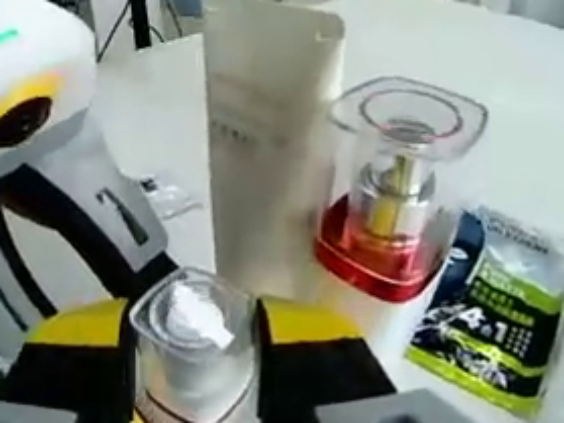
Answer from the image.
In this image, the depth of the green sachet located at (494, 306) is roughly 9.8 inches.
From the viewpoint of this photo, pixel (191, 63) is 22.9 inches away.
Pixel (393, 71) is farther from the camera than the cream tube located at (265, 132) by 17.0 inches.
The depth at pixel (486, 13) is 34.5 inches.
The distance from the camera to pixel (33, 146) comes out to 4.9 inches.
The z-distance from the camera to the red-based bottle located at (391, 187) is 4.3 inches.
